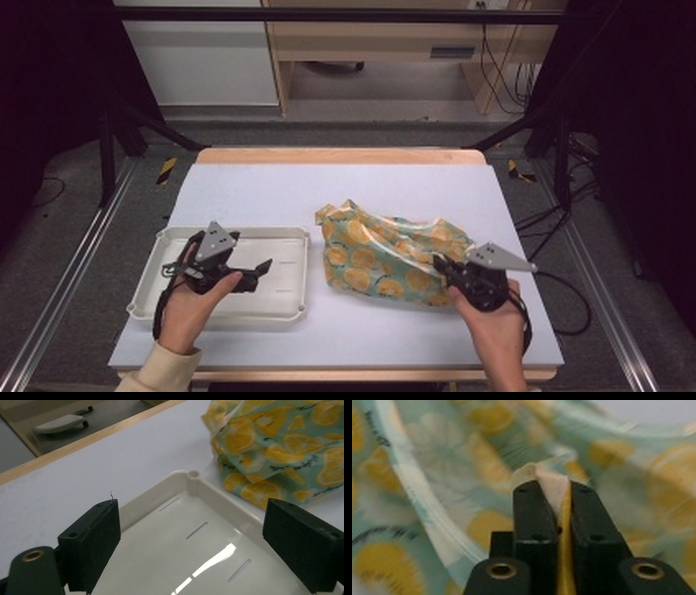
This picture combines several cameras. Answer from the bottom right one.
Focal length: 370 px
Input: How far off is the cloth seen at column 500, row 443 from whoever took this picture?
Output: I'd say 19.4 centimeters.
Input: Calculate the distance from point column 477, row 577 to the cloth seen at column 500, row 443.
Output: Around 13.1 centimeters, point to point.
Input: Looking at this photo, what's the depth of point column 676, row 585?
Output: I'd say 6.7 centimeters.
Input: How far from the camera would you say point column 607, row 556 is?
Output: It's 7.9 centimeters away.
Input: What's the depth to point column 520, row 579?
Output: Maybe 7.0 centimeters.
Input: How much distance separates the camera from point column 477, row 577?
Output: Around 7.0 centimeters.
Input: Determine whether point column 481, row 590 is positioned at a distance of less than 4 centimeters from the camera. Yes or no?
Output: no
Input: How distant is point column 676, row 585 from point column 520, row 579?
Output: The distance is about 2.8 centimeters.
